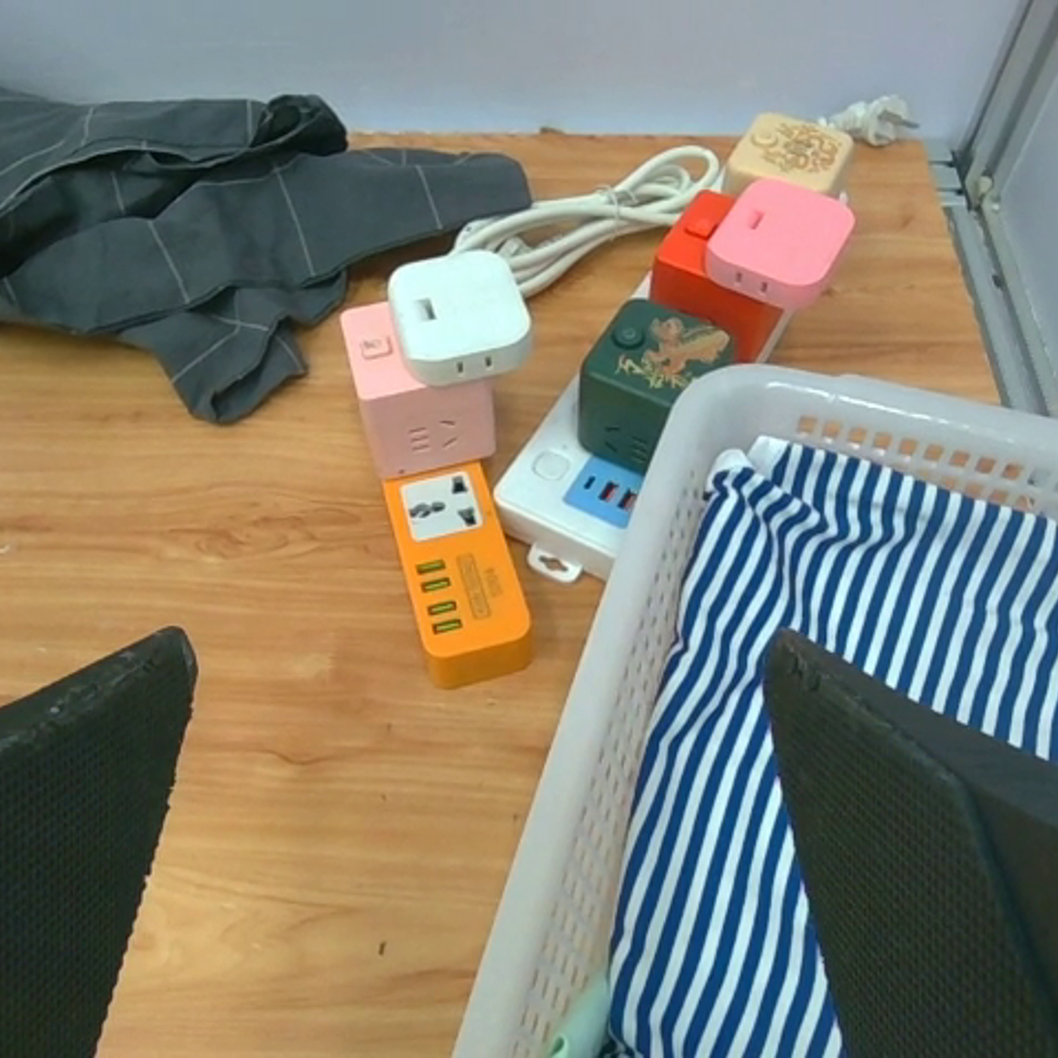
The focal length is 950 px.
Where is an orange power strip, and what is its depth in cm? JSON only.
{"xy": [455, 549], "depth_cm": 43.8}
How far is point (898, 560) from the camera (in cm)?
39.5
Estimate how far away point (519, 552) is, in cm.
47.0
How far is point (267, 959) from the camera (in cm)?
37.2
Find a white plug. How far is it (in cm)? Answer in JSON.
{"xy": [455, 296], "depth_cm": 42.2}
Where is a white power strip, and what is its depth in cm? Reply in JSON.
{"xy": [565, 490], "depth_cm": 45.5}
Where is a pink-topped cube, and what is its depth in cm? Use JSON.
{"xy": [779, 241], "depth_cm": 43.9}
